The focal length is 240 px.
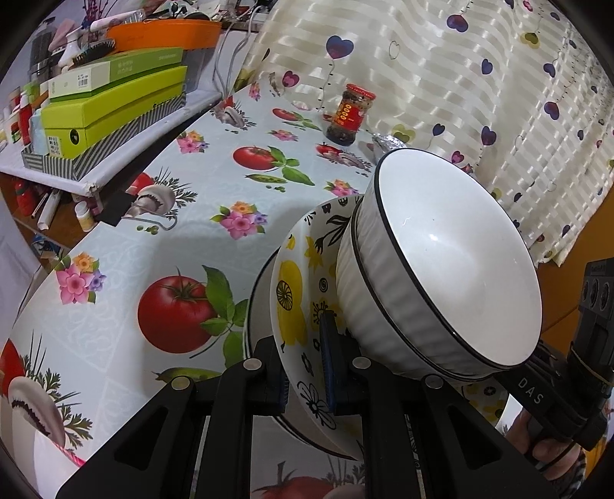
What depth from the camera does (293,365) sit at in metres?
0.081

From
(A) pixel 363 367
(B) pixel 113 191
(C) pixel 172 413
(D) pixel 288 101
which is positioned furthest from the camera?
(D) pixel 288 101

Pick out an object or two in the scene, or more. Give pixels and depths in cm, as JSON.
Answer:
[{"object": "table", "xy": [184, 238], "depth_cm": 20.8}, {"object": "flower-patterned dish", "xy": [303, 307], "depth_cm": 10.3}]

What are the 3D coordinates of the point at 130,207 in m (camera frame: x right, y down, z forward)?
(-0.193, -0.055, 0.204)

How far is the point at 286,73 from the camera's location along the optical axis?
47.7 cm

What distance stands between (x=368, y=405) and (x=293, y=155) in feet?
1.235

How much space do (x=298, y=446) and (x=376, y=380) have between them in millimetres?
120

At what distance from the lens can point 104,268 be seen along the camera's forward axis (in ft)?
0.515

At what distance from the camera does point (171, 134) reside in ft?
1.211

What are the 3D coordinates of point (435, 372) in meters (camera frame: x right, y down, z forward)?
(0.048, 0.042, 0.069)

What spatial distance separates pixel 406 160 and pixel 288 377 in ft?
0.385

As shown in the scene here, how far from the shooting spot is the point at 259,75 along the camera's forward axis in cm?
44.3

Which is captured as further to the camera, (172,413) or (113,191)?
(113,191)

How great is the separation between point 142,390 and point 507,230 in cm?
27.5

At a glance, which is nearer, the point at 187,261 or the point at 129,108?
the point at 187,261

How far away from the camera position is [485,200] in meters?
0.119

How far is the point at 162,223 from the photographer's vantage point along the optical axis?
20.9 centimetres

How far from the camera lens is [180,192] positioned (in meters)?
0.240
